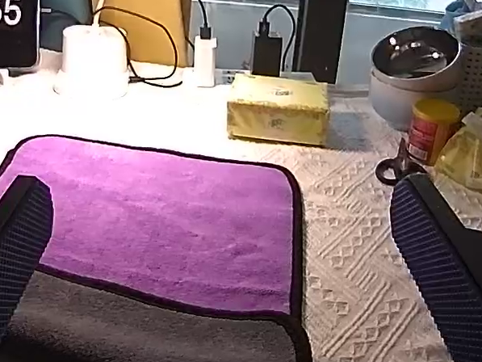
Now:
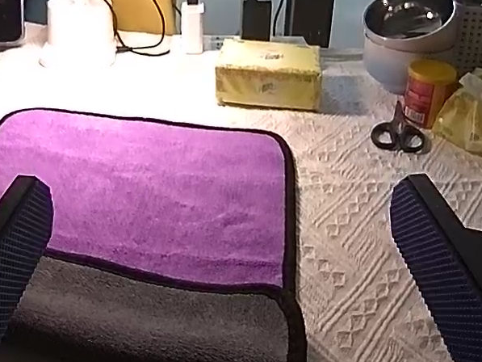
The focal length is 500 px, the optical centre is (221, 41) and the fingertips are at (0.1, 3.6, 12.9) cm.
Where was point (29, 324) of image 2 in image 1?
[47, 344]
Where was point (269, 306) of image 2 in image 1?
[276, 331]
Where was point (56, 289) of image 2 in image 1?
[73, 311]
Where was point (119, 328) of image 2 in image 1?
[134, 349]
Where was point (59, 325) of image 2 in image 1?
[77, 345]
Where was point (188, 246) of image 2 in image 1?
[199, 274]
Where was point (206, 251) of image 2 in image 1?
[216, 279]
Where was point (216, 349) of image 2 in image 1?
out of view
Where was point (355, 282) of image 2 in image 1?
[358, 311]
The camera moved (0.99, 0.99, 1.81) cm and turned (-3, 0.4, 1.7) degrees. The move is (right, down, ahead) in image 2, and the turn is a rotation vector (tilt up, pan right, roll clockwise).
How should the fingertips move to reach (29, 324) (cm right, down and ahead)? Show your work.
In image 1: (47, 344)
Lens distortion: too large to triangulate
Depth by eye ≈ 24.5 cm
Right of the camera ≈ -11.4 cm
Down from the camera ≈ 16.8 cm
From the fingertips = (right, down, depth) − fingertips = (-11.4, 16.8, 24.5) − (0.1, 3.6, 12.9) = (-11.5, 13.2, 11.6) cm
Between the fingers? no
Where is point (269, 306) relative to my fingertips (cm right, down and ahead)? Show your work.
In image 1: (276, 331)
Lens distortion: too large to triangulate
Depth by eye ≈ 27.9 cm
Right of the camera ≈ 2.9 cm
Down from the camera ≈ 16.5 cm
From the fingertips = (right, down, depth) − fingertips = (2.9, 16.5, 27.9) − (0.1, 3.6, 12.9) = (2.8, 12.9, 15.0) cm
Between the fingers? no
